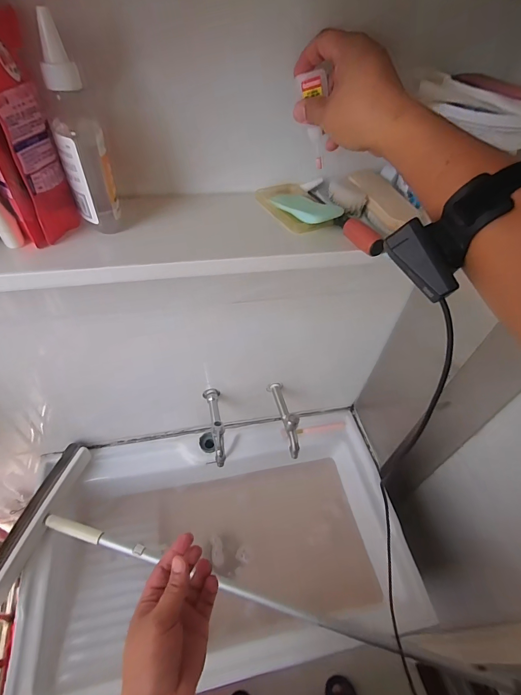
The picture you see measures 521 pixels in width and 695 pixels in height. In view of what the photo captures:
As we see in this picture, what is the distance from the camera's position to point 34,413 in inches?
51.79

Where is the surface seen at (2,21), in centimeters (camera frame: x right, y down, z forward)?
(-20.9, -26.2, 29.4)

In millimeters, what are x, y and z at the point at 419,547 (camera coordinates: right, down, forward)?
(458, 582, 982)

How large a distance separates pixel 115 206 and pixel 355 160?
30.1 cm

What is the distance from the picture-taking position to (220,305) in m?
0.815

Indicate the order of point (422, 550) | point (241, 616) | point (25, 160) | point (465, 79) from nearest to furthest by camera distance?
1. point (25, 160)
2. point (465, 79)
3. point (241, 616)
4. point (422, 550)

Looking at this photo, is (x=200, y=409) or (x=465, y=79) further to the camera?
(x=200, y=409)

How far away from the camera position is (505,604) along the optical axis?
2.688 ft

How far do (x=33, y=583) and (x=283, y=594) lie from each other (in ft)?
1.819

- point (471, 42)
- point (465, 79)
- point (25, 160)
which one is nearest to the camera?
point (25, 160)

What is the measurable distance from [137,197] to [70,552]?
771 mm

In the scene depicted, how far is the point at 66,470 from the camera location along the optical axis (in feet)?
2.551

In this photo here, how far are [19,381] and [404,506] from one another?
1372mm

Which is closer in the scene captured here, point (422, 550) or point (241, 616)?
point (241, 616)

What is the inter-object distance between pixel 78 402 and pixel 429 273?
86.0 centimetres

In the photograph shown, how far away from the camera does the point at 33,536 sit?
2.314ft

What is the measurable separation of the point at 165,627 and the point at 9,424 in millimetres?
1185

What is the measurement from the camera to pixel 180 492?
2.953 feet

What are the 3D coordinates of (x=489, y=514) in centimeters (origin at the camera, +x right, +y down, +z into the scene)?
(56.9, 41.8, 85.4)

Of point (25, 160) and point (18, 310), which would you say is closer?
point (25, 160)

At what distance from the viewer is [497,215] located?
0.852 feet

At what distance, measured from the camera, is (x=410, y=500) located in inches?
39.77

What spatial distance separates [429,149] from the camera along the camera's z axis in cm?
28.8
